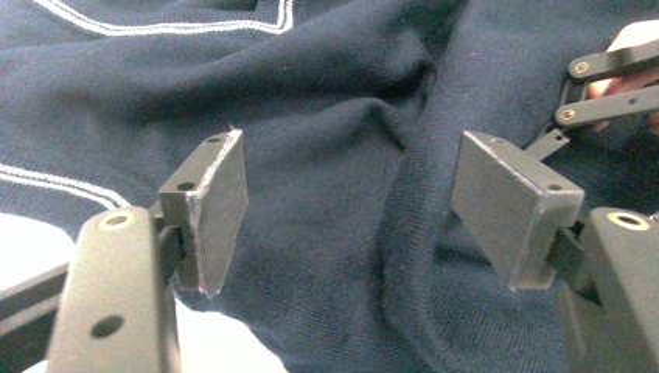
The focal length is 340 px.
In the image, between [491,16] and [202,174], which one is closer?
[202,174]

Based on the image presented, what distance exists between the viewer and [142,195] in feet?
0.469

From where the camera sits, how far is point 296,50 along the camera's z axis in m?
0.177

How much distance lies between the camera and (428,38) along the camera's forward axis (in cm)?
20.6

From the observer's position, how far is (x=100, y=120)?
16.6cm

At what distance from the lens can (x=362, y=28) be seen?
0.181m

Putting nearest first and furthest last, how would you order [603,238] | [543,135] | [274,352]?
[603,238] → [274,352] → [543,135]

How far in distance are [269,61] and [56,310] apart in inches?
5.69

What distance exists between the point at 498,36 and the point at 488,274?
0.420 feet

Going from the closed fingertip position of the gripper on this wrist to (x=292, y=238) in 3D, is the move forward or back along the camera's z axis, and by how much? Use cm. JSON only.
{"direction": "forward", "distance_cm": 5.2}

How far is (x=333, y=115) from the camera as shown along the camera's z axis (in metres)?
0.181

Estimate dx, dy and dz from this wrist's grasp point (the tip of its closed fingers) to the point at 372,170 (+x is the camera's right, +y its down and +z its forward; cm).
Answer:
(1.8, -0.4, 7.3)

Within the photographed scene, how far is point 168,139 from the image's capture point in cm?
17.1

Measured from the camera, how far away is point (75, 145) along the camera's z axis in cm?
16.2

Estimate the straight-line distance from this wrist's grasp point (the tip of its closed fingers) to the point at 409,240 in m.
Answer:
0.061

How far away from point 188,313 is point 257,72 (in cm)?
12.0

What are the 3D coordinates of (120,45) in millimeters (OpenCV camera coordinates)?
(-109, -74, 175)

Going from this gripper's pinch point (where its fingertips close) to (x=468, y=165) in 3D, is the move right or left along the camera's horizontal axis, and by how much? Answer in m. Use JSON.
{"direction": "right", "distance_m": 0.039}

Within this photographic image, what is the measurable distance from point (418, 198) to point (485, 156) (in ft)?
0.191

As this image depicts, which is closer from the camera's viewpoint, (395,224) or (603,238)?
(603,238)

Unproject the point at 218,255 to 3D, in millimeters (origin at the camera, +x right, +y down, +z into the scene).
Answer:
(-30, 18, 90)

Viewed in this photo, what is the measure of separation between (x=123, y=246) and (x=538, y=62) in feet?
0.663

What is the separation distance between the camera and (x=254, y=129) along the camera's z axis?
17.7cm

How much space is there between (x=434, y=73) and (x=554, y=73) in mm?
61

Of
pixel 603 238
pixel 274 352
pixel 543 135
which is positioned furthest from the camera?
pixel 543 135

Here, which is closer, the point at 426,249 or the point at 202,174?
the point at 202,174

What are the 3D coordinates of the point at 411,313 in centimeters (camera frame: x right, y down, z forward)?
(3.6, 5.6, 14.8)
